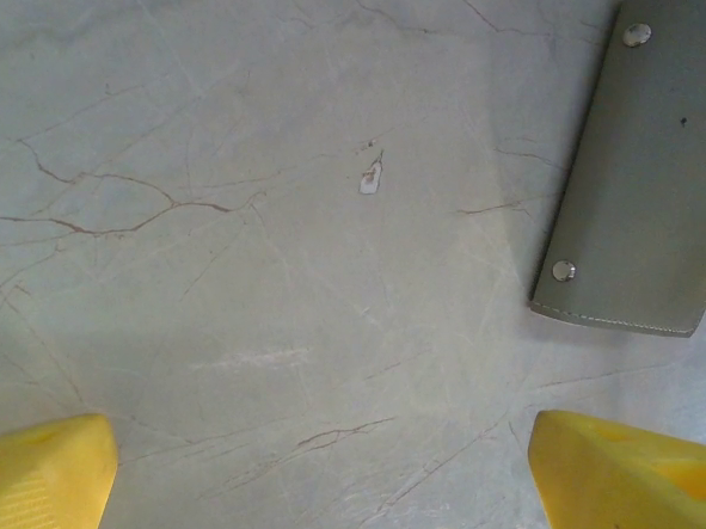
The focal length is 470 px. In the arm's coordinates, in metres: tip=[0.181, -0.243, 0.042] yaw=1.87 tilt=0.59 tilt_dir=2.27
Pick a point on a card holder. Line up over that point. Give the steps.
Card holder: at (640, 164)
Going straight down, the gripper lands at: (264, 382)
Error right in the image ≈ 0.118 m
Error up in the image ≈ 0.049 m
Image right, in the arm's axes = (cos(yaw), sin(yaw)) = (cos(1.87), sin(1.87)) = (-0.295, 0.956)
Image up, in the arm's axes = (-sin(yaw), cos(yaw)) = (-0.956, -0.295)
Move = error right · image right + error up · image up = 0.118 · (-0.295, 0.956) + 0.049 · (-0.956, -0.295) = (-0.082, 0.098) m
New position = tip + move = (0.181, -0.243) + (-0.082, 0.098) = (0.099, -0.145) m
Length of the move = √((-0.082)² + 0.098²) = 0.128 m
Lined up before moving (within 0.02 m)? 0.128 ≥ 0.02, so no
